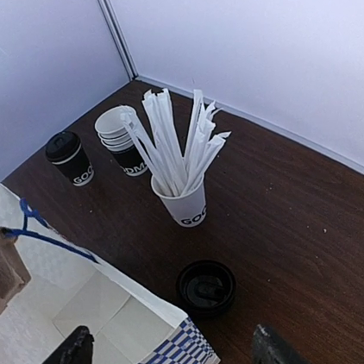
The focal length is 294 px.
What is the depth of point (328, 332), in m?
0.354
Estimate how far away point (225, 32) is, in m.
0.589
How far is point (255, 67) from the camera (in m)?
0.600
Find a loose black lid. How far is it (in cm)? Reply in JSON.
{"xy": [205, 287], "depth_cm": 42.9}
